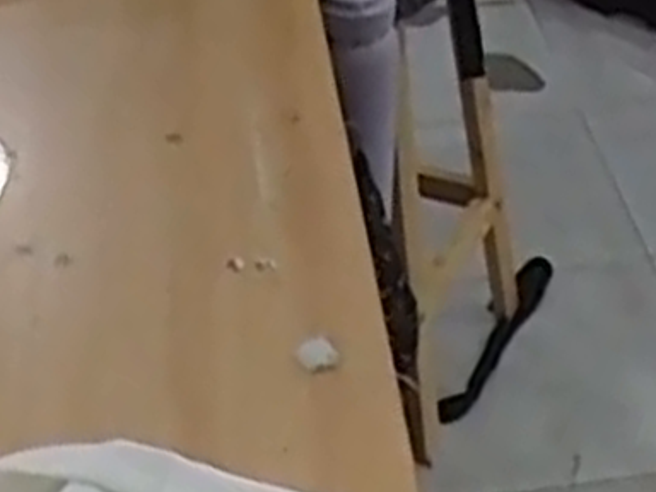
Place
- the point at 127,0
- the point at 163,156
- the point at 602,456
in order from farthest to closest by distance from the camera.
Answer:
the point at 602,456, the point at 127,0, the point at 163,156

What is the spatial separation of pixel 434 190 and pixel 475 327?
209 millimetres

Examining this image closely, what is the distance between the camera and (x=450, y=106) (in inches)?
71.25

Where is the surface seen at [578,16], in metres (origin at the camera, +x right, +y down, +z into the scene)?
(0.457, -0.421, 2.463)

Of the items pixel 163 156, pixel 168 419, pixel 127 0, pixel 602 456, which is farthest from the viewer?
pixel 602 456

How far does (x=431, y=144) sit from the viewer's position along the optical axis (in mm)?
1861

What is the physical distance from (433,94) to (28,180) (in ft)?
3.716

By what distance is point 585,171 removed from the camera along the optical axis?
6.639 feet

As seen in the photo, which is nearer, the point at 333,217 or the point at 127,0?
the point at 333,217

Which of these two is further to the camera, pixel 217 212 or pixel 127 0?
pixel 127 0

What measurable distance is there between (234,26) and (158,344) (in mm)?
269

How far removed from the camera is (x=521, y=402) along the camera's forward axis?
1677 mm

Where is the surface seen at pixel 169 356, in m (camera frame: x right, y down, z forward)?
(-0.070, 0.049, 0.620)

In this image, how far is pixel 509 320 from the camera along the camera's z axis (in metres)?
1.788

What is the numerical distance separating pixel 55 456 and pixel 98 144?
9.65 inches

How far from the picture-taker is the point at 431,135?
1.852 m

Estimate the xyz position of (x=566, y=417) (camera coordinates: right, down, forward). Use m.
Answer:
(0.288, 0.208, 1.636)

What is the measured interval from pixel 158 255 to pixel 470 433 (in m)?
1.035

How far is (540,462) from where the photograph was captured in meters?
1.589

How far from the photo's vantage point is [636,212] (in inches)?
76.95

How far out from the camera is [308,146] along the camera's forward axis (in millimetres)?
747

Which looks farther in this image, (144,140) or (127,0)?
(127,0)

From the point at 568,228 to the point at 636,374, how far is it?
0.997ft
